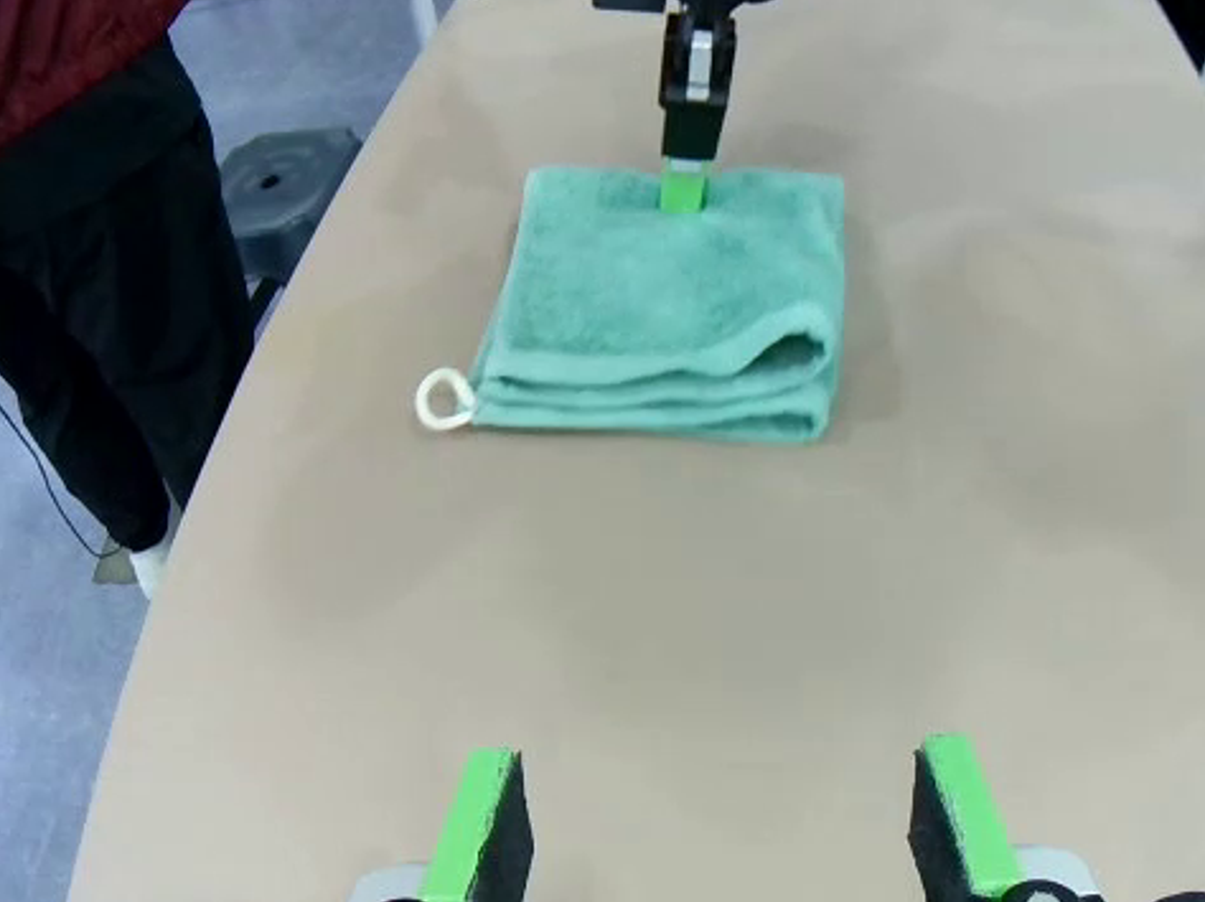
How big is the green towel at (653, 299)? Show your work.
True size ≈ 16.9 cm
Endpoints: (504, 291), (841, 310)
Size in pixels = √((841 - 504)² + (310 - 291)²) = 338 px
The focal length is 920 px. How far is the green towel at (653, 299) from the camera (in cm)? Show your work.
Depth = focal length × true size / size in pixels = 920 × 16.9 / 338 = 46.0 cm
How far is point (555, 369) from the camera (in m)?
0.421
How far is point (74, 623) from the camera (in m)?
1.346
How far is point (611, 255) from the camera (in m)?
0.458
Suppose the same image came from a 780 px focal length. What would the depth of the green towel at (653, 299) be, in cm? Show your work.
Depth = focal length × true size / size in pixels = 780 × 16.9 / 338 = 39.0 cm
